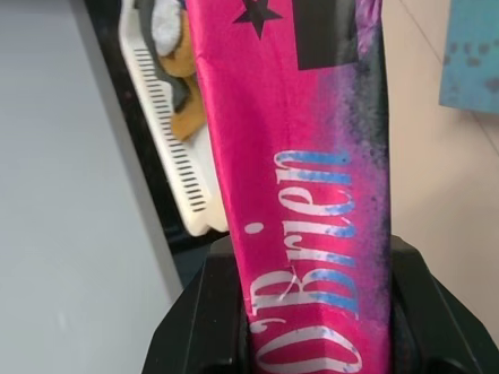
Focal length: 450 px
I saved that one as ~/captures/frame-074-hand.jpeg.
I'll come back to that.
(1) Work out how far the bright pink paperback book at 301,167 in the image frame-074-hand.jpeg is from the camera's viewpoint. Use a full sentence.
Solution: From where the picture was taken, the bright pink paperback book at 301,167 in the image frame-074-hand.jpeg is about 61 millimeters away.
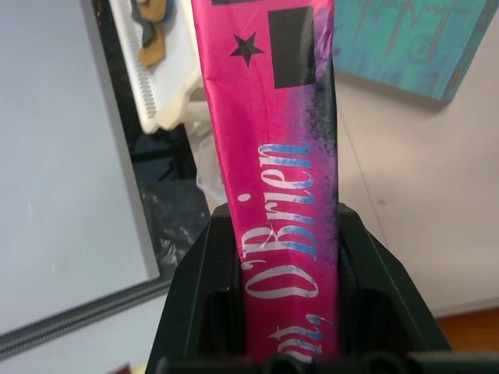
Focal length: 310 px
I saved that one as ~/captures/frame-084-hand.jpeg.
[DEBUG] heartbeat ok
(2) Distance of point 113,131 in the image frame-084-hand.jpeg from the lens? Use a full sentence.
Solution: Along the camera's viewing axis, point 113,131 in the image frame-084-hand.jpeg is 723 millimeters out.
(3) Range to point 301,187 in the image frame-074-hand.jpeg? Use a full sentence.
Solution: The scene depth at point 301,187 in the image frame-074-hand.jpeg is 61 millimeters.
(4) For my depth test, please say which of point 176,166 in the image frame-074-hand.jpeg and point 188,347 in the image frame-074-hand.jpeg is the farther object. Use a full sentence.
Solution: Of point 176,166 in the image frame-074-hand.jpeg and point 188,347 in the image frame-074-hand.jpeg, the one sitting further away is point 176,166 in the image frame-074-hand.jpeg.
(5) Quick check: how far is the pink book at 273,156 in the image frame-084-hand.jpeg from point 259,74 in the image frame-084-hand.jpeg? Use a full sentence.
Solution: In the real scene, the pink book at 273,156 in the image frame-084-hand.jpeg and point 259,74 in the image frame-084-hand.jpeg are separated by 16 millimeters, point to point.
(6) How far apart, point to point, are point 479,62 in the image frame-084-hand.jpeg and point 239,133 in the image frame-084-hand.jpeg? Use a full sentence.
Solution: Going straight from point 479,62 in the image frame-084-hand.jpeg to point 239,133 in the image frame-084-hand.jpeg covers 296 millimeters.
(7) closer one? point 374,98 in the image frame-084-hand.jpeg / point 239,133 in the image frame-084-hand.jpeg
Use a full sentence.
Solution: When point 374,98 in the image frame-084-hand.jpeg and point 239,133 in the image frame-084-hand.jpeg are compared by distance to the camera, the closer is point 239,133 in the image frame-084-hand.jpeg.
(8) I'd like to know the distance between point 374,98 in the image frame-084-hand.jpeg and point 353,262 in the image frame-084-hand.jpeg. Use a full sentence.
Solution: The distance of point 374,98 in the image frame-084-hand.jpeg from point 353,262 in the image frame-084-hand.jpeg is about 319 millimeters.
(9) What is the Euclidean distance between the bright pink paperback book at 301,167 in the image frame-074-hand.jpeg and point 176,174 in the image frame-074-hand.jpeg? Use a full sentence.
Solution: Measured point to point, the bright pink paperback book at 301,167 in the image frame-074-hand.jpeg and point 176,174 in the image frame-074-hand.jpeg are 560 millimeters apart.
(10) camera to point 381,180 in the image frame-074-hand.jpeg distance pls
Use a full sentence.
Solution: From the lens, point 381,180 in the image frame-074-hand.jpeg is about 61 millimeters away.
